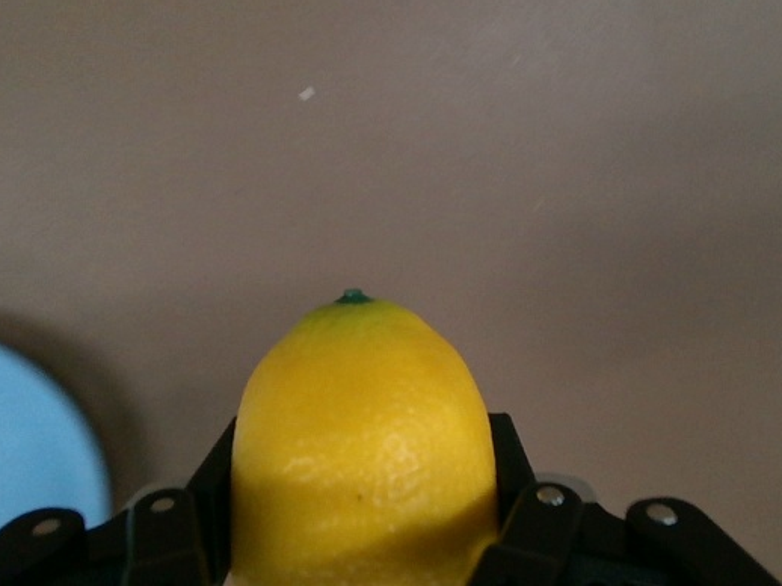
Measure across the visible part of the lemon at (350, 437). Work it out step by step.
Physical size ≈ 5.4 cm
Edges: (234, 437), (489, 437)
Size in pixels = 489 - 234 = 255 px
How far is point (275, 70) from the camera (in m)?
0.317
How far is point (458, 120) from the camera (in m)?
0.328
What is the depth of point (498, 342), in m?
0.339
